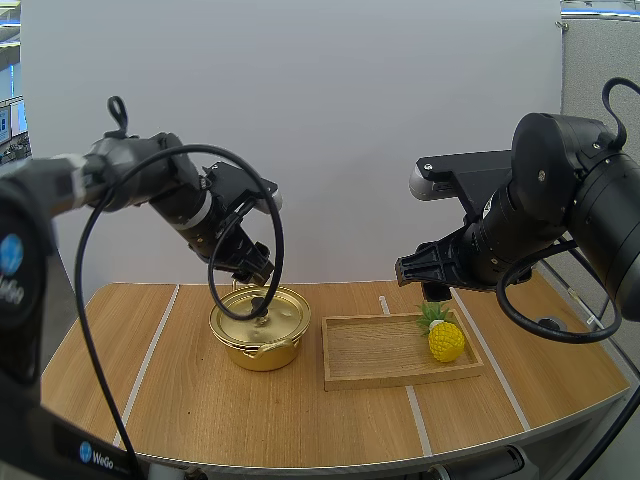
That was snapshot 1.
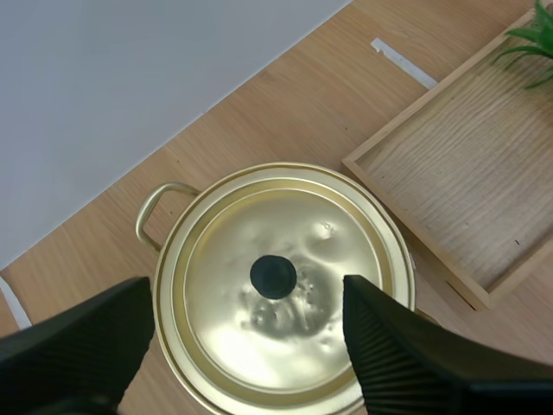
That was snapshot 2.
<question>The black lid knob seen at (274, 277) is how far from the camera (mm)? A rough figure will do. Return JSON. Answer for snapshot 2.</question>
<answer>{"value_mm": 195}</answer>
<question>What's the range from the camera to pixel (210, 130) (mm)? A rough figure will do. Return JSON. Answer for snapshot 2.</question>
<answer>{"value_mm": 350}</answer>
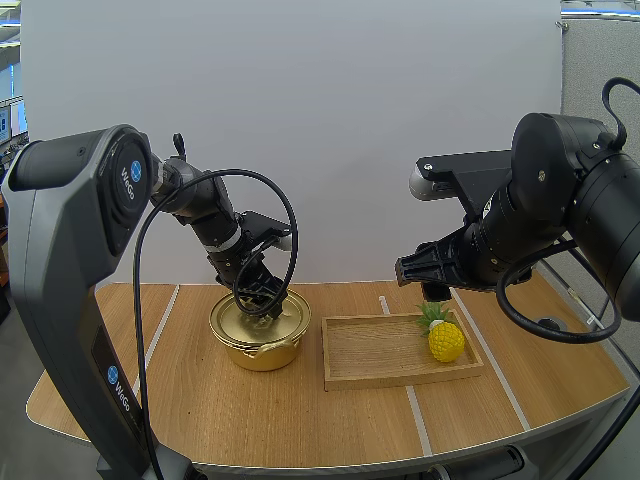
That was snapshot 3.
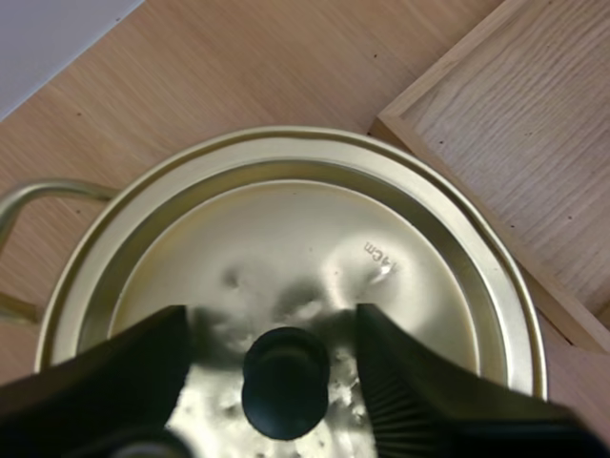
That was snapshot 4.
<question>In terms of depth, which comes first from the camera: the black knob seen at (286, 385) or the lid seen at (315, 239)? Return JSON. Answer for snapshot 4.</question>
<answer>{"value": "black knob"}</answer>
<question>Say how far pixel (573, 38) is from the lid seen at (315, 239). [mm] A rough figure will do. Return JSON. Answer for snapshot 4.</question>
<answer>{"value_mm": 195}</answer>
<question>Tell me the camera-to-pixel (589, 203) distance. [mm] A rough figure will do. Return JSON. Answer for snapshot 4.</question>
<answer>{"value_mm": 196}</answer>
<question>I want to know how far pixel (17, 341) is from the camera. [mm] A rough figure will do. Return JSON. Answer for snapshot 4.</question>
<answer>{"value_mm": 196}</answer>
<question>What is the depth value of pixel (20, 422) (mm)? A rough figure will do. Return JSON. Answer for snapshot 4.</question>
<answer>{"value_mm": 60}</answer>
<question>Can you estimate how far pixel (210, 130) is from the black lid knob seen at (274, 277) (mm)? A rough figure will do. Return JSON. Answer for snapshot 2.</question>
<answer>{"value_mm": 208}</answer>
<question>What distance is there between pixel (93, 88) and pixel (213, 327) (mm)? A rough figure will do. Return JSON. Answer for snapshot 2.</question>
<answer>{"value_mm": 227}</answer>
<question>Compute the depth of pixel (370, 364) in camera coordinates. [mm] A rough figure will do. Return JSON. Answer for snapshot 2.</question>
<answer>{"value_mm": 87}</answer>
